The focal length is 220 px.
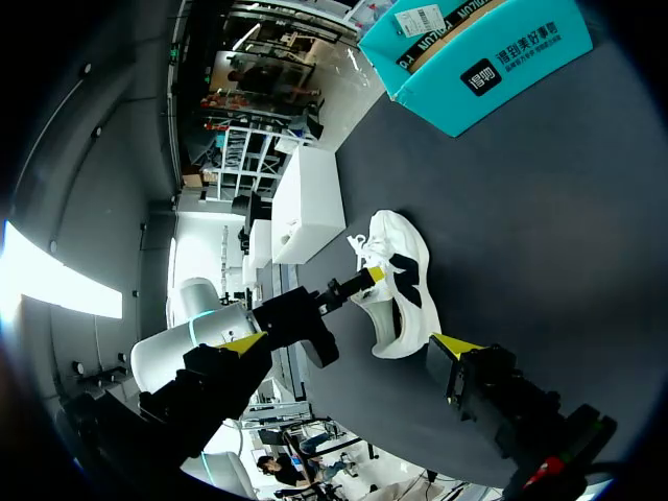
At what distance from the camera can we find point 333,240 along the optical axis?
0.712m

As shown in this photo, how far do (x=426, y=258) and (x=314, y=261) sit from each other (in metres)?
0.540

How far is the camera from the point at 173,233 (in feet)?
12.395

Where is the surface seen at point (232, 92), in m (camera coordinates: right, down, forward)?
(-1.877, -2.628, 2.376)

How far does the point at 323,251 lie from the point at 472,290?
0.557 m

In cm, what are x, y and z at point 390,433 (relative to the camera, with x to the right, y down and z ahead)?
(10.6, 45.9, 42.6)

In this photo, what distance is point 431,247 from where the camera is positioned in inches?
15.09

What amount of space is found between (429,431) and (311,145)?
3594 mm

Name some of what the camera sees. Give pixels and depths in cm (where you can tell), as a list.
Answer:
- shoe (402, 297): 33.9 cm
- open shoebox (480, 63)

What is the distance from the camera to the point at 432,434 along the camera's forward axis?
32.1cm

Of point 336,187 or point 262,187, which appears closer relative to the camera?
point 336,187

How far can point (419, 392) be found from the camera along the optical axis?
37.6 centimetres

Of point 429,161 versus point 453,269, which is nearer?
point 453,269

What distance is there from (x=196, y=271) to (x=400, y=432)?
4901 mm

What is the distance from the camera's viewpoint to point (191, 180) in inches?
146.57

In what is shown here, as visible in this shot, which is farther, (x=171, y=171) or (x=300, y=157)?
(x=171, y=171)

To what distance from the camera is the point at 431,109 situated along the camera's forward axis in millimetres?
263

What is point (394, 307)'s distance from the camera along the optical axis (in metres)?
0.407
